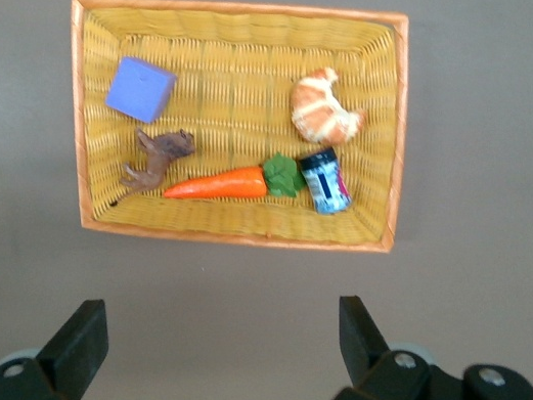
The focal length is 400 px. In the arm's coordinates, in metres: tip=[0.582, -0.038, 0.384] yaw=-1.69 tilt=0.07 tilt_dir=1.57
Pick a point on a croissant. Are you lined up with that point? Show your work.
Croissant: at (322, 122)
Going straight down, the gripper lands at: (259, 172)
Offset right in the picture ≈ 0.078 m
Offset up in the picture ≈ 0.063 m
Picture right, in the arm's axes = (cos(yaw), sin(yaw)) = (cos(-1.69), sin(-1.69)) = (-0.119, -0.993)
Picture up, in the arm's axes = (-sin(yaw), cos(yaw)) = (0.993, -0.119)
Move = offset right * picture right + offset up * picture up = 0.078 * (-0.119, -0.993) + 0.063 * (0.993, -0.119) = (0.053, -0.085) m
New position = tip + move = (0.582, -0.038) + (0.053, -0.085) = (0.635, -0.123) m
Length of the move = sqrt(0.053^2 + (-0.085)^2) = 0.100 m
Lined up (within 0.02 m)? 0.100 >= 0.02, so no
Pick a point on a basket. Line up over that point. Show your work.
Basket: at (238, 55)
Going straight down, the gripper lands at: (259, 172)
Offset right in the picture ≈ -0.027 m
Offset up in the picture ≈ 0.150 m
Picture right, in the arm's axes = (cos(yaw), sin(yaw)) = (cos(-1.69), sin(-1.69)) = (-0.119, -0.993)
Picture up, in the arm's axes = (-sin(yaw), cos(yaw)) = (0.993, -0.119)
Move = offset right * picture right + offset up * picture up = -0.027 * (-0.119, -0.993) + 0.150 * (0.993, -0.119) = (0.152, 0.009) m
New position = tip + move = (0.582, -0.038) + (0.152, 0.009) = (0.734, -0.029) m
Length of the move = sqrt(0.152^2 + 0.009^2) = 0.152 m
Lined up before moving (within 0.02 m)? 0.152 >= 0.02, so no
